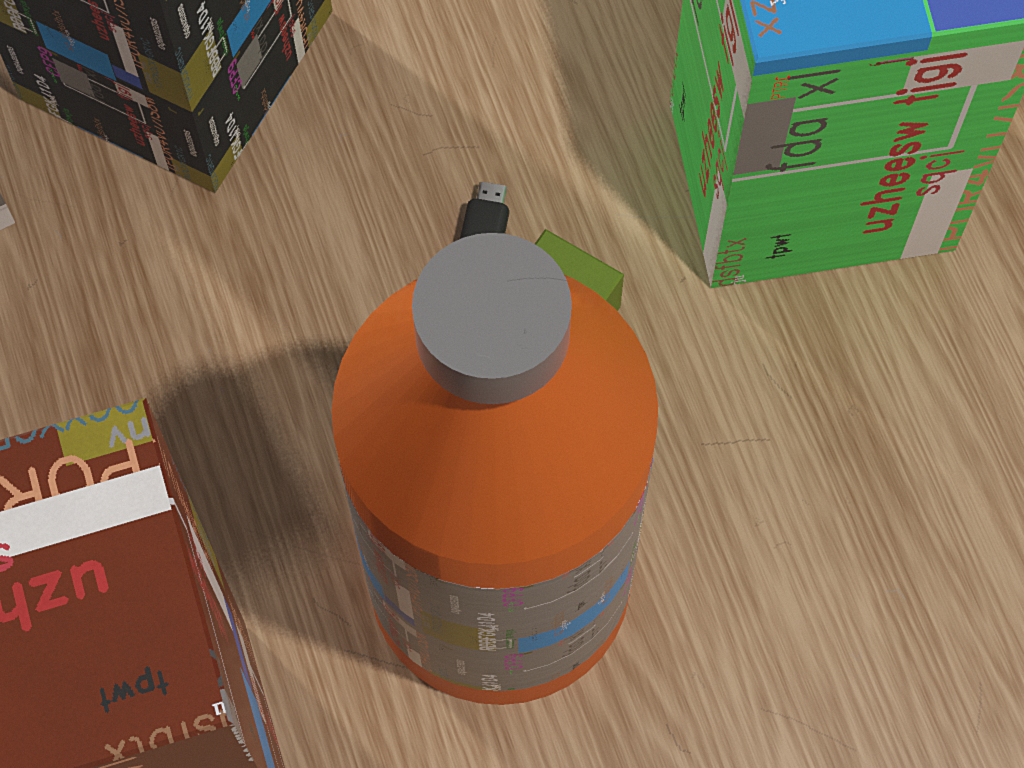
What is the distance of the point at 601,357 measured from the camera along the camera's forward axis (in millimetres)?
433

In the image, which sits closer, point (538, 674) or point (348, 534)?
point (538, 674)

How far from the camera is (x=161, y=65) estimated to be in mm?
546

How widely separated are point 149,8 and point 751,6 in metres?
0.15

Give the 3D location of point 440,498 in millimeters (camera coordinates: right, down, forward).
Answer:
(-14, 23, 430)

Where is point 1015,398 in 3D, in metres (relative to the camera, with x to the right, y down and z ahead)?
(0.137, 0.004, 0.582)

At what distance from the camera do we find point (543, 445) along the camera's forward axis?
42.2 centimetres

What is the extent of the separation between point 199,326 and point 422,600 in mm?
147

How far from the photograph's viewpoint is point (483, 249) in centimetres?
40.6

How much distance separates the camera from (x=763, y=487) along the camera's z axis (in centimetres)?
57.3

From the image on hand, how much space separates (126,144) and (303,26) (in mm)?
61

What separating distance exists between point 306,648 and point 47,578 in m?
0.17

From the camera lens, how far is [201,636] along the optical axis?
39.2 centimetres

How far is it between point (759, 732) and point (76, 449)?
0.22 meters

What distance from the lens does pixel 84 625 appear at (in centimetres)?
39.3

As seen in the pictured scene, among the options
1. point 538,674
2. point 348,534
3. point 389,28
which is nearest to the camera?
point 538,674

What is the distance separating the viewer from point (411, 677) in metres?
0.55

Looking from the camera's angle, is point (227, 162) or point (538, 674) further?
point (227, 162)

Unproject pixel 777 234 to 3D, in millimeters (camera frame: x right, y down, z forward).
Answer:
(71, -40, 568)

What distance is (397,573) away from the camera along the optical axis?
46.9cm

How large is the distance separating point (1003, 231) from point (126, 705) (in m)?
0.32

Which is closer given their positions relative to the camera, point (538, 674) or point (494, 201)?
point (538, 674)

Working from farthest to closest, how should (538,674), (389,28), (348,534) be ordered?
1. (389,28)
2. (348,534)
3. (538,674)
